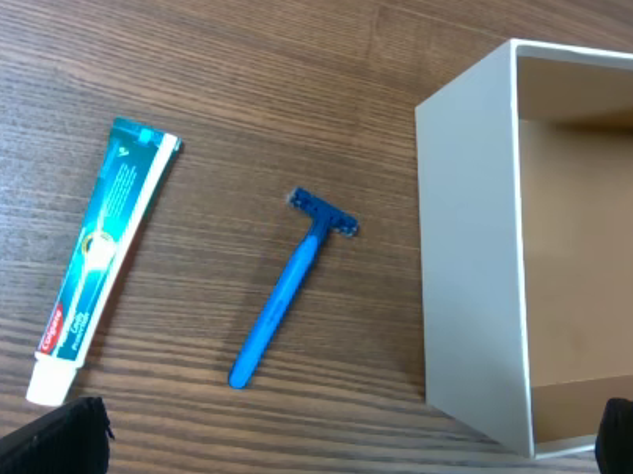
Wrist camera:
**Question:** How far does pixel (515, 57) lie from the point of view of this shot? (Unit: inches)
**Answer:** 9.1 inches

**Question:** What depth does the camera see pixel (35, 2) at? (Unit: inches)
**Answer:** 10.6 inches

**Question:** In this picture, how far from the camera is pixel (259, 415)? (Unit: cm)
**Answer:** 28.0 centimetres

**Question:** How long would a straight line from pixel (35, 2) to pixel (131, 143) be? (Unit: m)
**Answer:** 0.086 metres

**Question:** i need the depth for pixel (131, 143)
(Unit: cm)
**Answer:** 26.8 centimetres

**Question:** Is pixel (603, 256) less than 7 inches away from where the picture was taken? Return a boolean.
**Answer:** false

